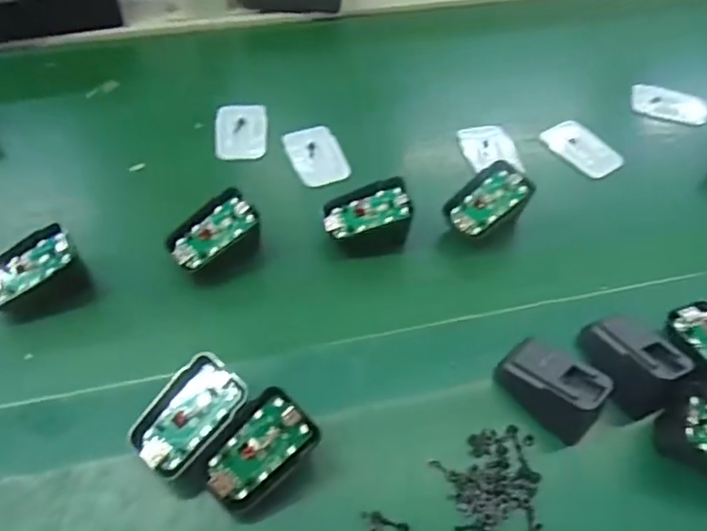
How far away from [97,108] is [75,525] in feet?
1.272

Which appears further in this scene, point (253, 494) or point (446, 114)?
point (446, 114)

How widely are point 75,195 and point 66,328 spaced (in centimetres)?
12.3

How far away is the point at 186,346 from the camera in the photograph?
1.804 feet

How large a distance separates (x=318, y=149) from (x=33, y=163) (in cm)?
24.7

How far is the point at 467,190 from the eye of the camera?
491 mm

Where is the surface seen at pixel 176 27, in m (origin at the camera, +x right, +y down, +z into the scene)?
(-0.190, -0.255, 0.649)

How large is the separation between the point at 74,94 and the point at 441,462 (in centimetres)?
46.8

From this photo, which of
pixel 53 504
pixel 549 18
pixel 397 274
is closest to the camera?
pixel 53 504

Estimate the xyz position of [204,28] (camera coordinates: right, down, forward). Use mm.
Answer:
(-163, -259, 663)

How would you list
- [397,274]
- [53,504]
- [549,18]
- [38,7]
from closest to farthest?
[53,504], [397,274], [38,7], [549,18]

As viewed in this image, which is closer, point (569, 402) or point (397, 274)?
point (569, 402)

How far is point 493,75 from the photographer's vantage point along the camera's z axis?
0.867m

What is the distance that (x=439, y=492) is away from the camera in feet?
1.209

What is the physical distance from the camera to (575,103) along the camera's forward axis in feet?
2.994

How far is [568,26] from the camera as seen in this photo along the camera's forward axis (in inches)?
33.51

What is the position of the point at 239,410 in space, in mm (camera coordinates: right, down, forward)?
(-67, 85, 355)

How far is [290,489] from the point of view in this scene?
0.358 meters

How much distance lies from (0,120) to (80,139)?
65 millimetres

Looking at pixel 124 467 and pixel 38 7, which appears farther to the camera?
pixel 38 7

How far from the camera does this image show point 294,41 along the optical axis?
28.11 inches

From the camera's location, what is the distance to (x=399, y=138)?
2.734 feet

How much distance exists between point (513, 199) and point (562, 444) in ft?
0.620
